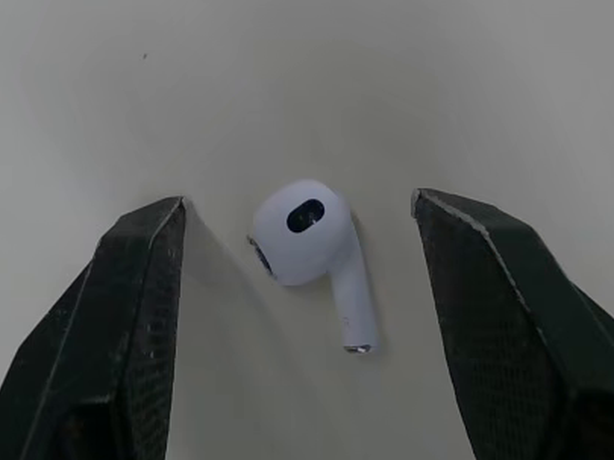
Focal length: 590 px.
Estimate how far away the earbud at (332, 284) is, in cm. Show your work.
Physical span ≈ 3.1 cm
Edges: (281, 189), (368, 351)
Apparent span = √((368 − 281)² + (351 − 189)²) = 184 px
Depth = focal length × physical span ÷ apparent span = 590 × 3.1 ÷ 184 = 9.9 cm
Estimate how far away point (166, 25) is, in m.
0.101
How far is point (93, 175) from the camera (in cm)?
9.7
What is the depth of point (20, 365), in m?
0.065
